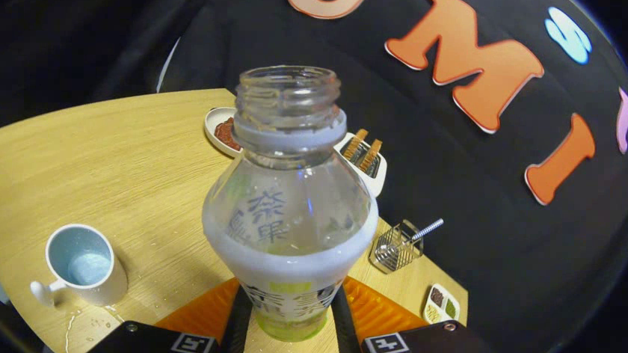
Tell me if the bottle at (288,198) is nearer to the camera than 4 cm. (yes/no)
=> no
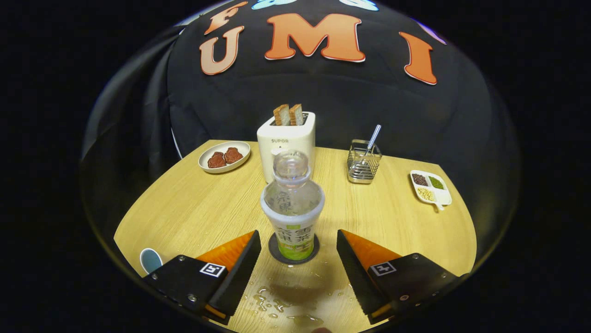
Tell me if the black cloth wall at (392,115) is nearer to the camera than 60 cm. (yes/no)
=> yes
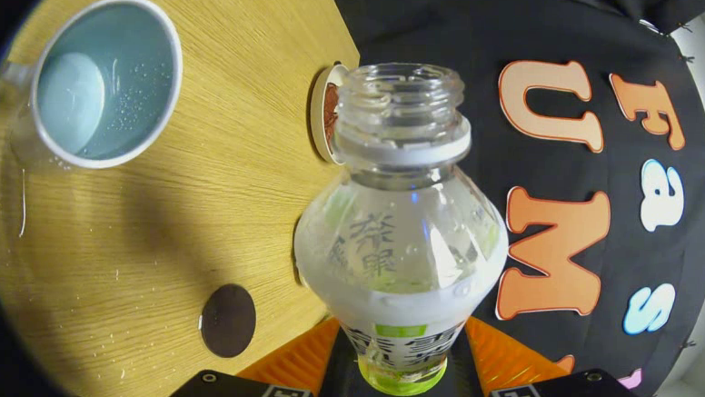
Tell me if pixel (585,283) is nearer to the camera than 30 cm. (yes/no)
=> no
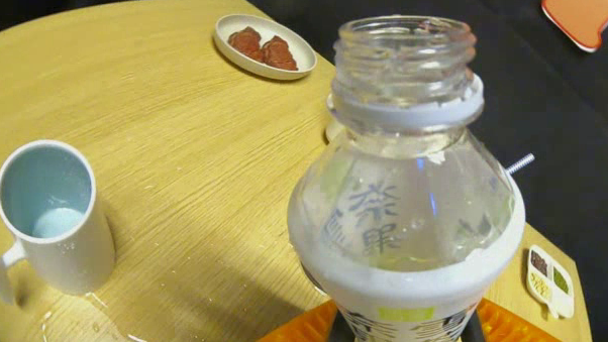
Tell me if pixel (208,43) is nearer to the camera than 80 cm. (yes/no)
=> yes
